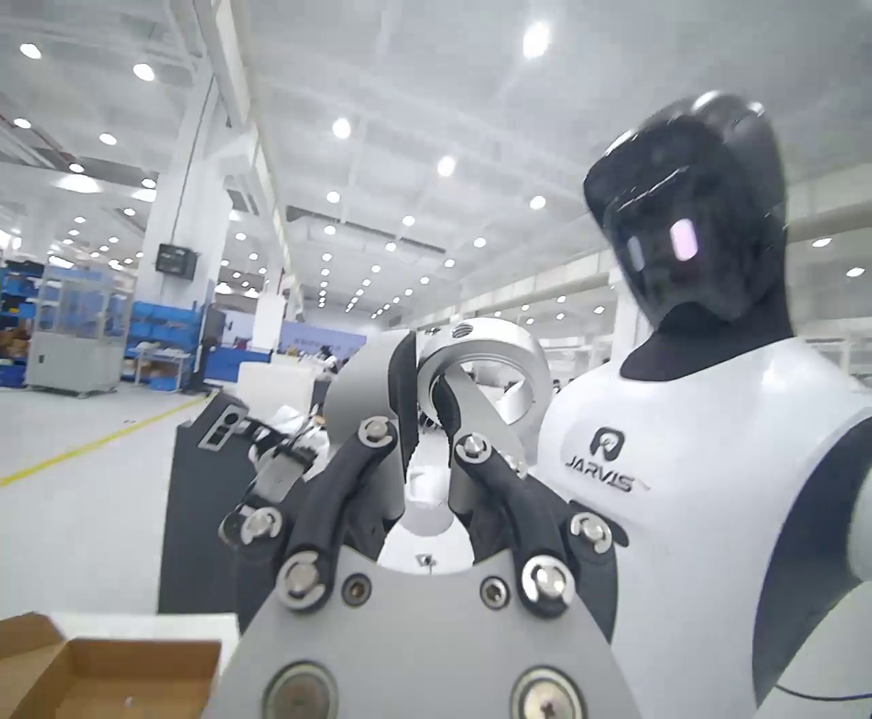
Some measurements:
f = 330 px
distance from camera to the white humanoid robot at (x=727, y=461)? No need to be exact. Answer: approx. 235 mm
